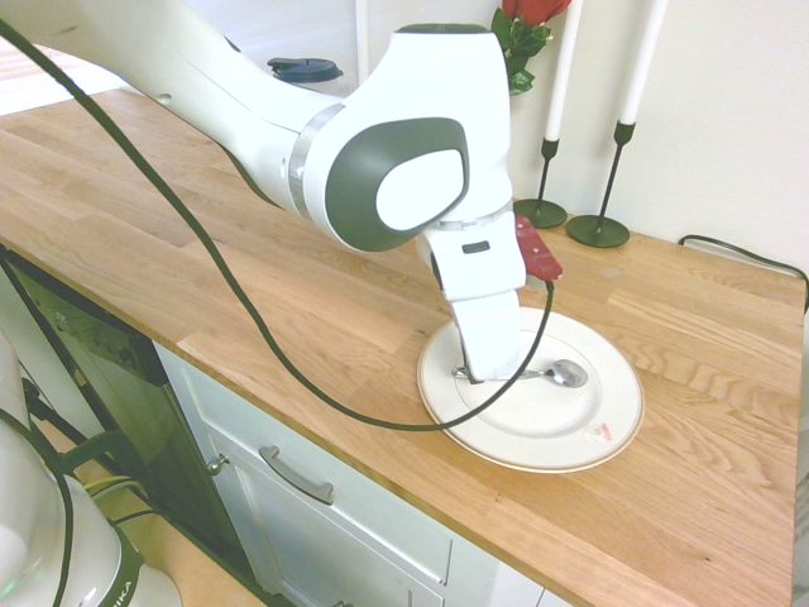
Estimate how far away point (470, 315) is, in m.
0.380
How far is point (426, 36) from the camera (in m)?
0.318
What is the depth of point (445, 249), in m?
0.387
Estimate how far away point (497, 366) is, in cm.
40.1
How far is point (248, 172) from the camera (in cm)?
38.4
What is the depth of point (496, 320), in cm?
38.1
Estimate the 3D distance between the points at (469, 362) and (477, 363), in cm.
0.6
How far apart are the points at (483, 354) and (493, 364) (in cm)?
1.4
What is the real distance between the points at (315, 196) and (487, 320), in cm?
15.8
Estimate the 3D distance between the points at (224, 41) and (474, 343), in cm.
27.4
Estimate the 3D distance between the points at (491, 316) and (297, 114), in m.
0.202
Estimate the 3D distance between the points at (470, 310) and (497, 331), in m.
0.027
